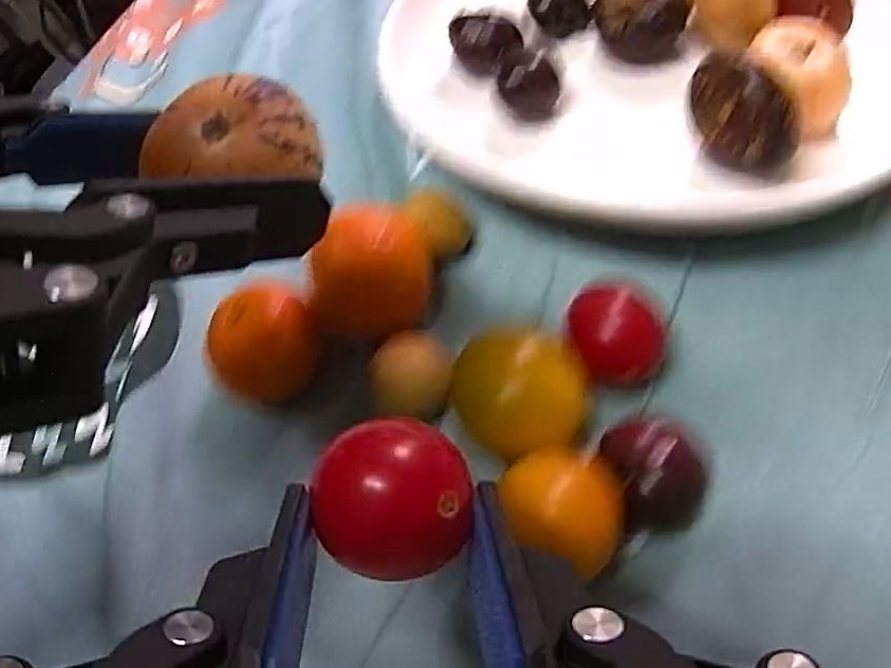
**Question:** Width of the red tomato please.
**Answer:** Roughly 27 millimeters

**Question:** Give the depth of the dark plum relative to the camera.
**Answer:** Roughly 155 millimeters

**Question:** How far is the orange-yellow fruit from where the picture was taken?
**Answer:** Roughly 150 millimeters

